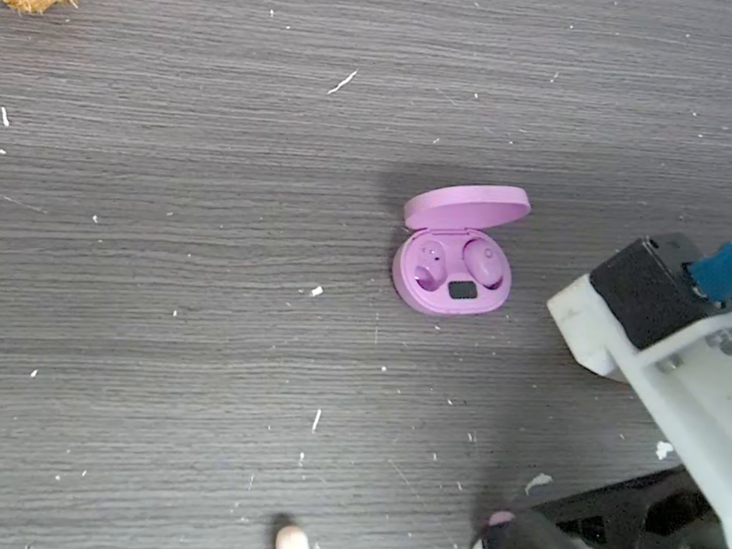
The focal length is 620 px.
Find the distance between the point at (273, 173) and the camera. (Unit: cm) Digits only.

32.8

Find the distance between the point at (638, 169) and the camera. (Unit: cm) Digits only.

43.0

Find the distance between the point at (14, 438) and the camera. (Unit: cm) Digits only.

24.7

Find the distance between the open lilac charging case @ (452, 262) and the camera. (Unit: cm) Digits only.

33.7

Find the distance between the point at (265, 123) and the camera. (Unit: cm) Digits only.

33.3

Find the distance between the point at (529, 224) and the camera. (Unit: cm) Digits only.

38.7

